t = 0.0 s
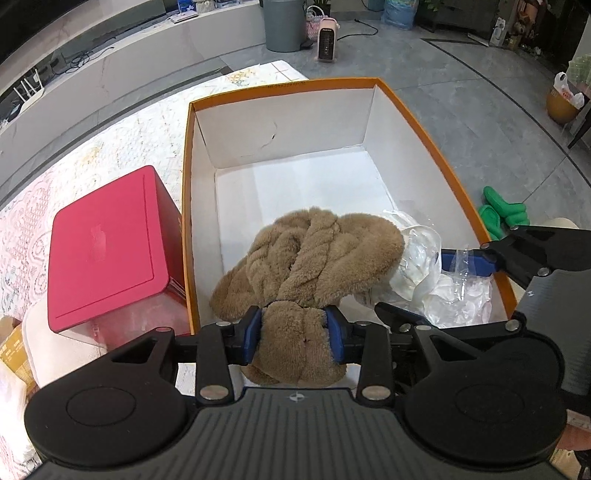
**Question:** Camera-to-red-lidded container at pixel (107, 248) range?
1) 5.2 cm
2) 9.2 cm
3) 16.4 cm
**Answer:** 3

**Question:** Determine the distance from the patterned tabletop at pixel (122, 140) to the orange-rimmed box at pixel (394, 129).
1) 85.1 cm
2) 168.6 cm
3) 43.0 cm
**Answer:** 3

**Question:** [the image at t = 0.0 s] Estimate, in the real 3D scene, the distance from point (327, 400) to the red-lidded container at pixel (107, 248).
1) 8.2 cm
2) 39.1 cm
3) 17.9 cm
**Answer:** 3

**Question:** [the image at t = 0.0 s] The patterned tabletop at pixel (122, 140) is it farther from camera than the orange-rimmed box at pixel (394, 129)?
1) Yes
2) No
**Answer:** 1

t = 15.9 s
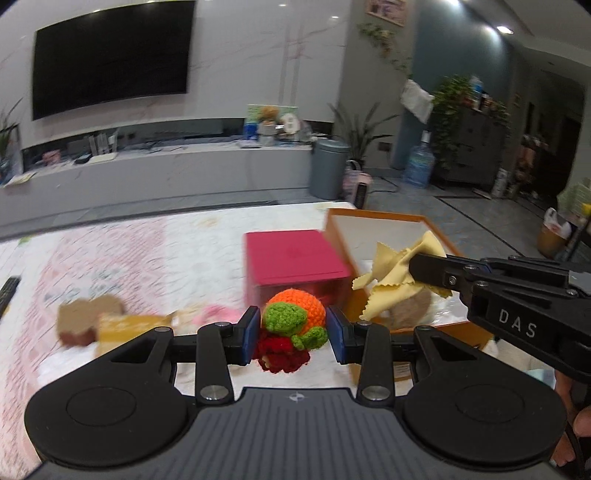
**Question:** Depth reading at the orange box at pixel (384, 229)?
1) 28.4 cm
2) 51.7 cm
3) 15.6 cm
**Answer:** 2

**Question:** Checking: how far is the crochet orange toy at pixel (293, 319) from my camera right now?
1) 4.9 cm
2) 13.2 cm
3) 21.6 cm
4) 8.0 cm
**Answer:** 2

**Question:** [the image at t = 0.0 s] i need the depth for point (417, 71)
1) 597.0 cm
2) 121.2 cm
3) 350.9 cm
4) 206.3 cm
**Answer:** 2

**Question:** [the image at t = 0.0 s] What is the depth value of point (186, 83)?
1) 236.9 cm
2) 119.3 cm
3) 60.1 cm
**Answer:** 2

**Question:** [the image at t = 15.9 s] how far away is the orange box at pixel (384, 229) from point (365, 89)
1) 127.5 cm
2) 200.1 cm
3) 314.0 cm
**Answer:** 2

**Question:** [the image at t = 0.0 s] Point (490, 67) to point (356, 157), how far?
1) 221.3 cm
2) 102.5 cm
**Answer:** 1

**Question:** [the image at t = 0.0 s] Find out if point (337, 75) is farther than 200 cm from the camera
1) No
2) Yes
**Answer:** 1

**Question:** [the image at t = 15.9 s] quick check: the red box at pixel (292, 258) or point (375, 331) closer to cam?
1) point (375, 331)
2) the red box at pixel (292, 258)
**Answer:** 1

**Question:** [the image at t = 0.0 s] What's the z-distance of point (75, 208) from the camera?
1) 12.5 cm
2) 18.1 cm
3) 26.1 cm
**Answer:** 2

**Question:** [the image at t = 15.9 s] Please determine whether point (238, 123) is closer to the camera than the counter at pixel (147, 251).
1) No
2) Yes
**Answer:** 1

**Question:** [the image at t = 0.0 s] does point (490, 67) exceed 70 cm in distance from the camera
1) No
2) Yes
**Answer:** 2

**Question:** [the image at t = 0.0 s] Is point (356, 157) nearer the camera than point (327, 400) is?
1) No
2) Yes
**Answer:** 1

